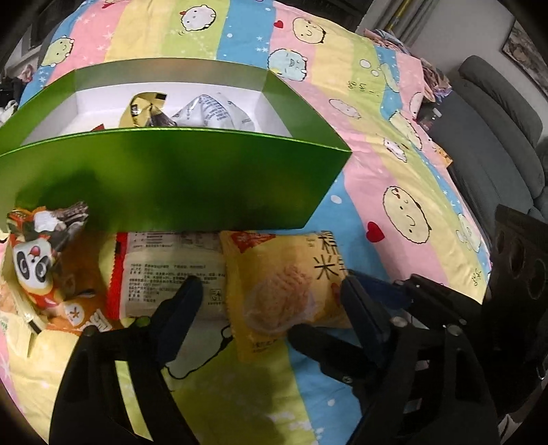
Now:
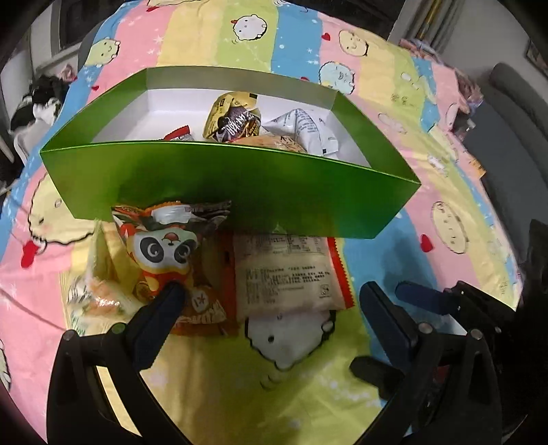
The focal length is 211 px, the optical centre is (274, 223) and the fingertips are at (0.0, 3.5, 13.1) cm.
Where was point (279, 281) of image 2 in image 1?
[162, 280]
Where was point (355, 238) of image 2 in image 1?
[280, 229]
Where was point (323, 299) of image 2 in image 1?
[213, 305]
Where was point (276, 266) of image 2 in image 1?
[162, 262]
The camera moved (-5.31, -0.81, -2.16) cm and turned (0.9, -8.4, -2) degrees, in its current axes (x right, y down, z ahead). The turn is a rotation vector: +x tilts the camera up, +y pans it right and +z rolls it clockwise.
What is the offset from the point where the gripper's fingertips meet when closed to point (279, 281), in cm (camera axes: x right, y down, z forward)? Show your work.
In image 1: (162, 280)
Lens distortion: too large to triangulate
Estimated depth ~ 14.2 cm
Right of the camera = (x - centre x) * depth / focal length = (279 - 274) * 14.2 / 211 = 0.3 cm
Down from the camera = (y - centre y) * depth / focal length = (281 - 223) * 14.2 / 211 = 3.9 cm
Offset = (right, down, depth) - fingertips = (0.3, 3.9, 14.2) - (0.0, 3.5, 13.1) = (0.3, 0.4, 1.1) cm
Would the fingertips close on that exact spot? maybe
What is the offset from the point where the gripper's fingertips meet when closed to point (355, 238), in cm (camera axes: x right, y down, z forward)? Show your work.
In image 1: (280, 229)
Lens distortion: too large to triangulate
Estimated depth ~ 18.1 cm
Right of the camera ~ 7.3 cm
Down from the camera ~ 1.3 cm
Offset = (right, down, depth) - fingertips = (7.3, 1.3, 18.1) - (0.0, 3.5, 13.1) = (7.3, -2.2, 5.0) cm
Would the fingertips close on that exact spot? no
